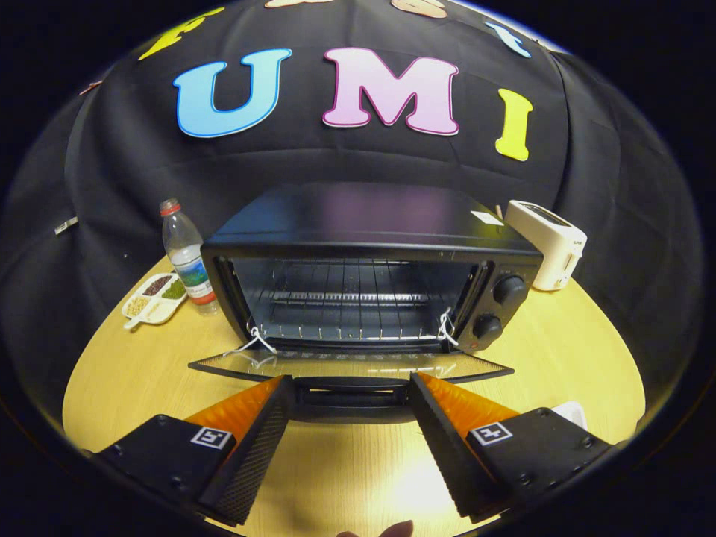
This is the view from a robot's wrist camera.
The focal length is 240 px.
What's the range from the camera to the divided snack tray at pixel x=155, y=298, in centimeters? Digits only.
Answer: 35.1
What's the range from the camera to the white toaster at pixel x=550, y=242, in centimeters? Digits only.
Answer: 38.6
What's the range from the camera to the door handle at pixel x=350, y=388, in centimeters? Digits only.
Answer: 13.5
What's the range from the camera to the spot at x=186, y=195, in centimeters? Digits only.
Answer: 53.0
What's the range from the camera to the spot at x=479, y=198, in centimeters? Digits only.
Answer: 65.8
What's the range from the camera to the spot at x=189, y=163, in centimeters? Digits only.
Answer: 48.1
